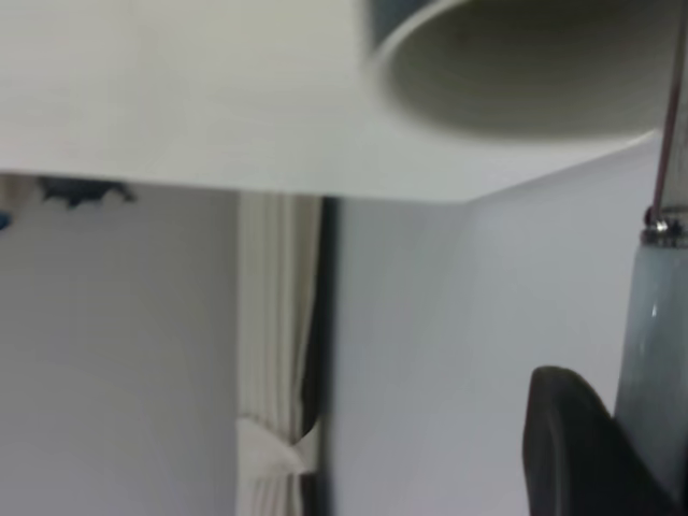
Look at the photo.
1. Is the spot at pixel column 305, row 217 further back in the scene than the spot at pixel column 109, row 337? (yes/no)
No.
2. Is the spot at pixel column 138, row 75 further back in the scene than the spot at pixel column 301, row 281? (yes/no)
No.
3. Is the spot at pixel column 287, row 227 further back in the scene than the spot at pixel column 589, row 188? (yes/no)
Yes.
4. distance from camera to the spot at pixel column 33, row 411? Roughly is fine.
The spot at pixel column 33, row 411 sits about 136 cm away.
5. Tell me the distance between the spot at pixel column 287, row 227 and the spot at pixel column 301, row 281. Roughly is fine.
I get 10 cm.
